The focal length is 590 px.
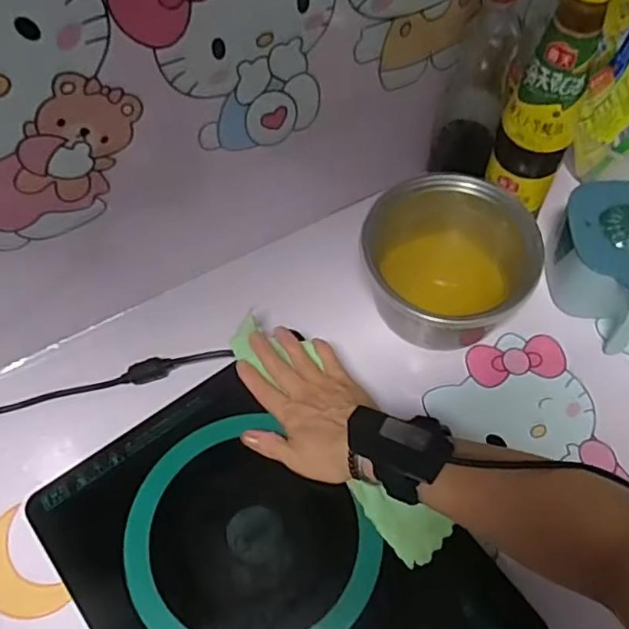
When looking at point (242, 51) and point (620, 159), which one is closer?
point (242, 51)

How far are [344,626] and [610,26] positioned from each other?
2.107 feet

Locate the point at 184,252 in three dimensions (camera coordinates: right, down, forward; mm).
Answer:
(-161, -72, 765)

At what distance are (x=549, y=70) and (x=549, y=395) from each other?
11.14 inches

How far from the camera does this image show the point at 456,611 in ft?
1.40

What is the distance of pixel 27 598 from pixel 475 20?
630 millimetres

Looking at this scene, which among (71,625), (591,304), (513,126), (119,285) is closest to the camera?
(71,625)

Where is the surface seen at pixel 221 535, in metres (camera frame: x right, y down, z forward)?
(-0.075, 0.181, 0.463)

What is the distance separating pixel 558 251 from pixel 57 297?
0.54 m

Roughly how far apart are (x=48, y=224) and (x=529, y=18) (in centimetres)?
47.5

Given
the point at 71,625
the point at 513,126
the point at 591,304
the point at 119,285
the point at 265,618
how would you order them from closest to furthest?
1. the point at 265,618
2. the point at 71,625
3. the point at 513,126
4. the point at 591,304
5. the point at 119,285

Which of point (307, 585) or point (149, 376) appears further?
point (149, 376)

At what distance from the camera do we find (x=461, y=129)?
60.1 centimetres

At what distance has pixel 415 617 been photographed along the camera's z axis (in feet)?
1.40

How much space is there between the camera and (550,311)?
0.61 m

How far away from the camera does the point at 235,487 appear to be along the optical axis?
477 millimetres

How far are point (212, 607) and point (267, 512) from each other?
83mm

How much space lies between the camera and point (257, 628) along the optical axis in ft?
1.40

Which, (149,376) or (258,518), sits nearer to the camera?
(258,518)

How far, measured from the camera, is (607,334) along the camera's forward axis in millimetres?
586

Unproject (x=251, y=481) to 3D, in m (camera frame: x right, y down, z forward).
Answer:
(-0.051, 0.141, 0.477)

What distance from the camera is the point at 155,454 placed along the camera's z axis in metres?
0.50

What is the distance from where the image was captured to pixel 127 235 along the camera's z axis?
720mm
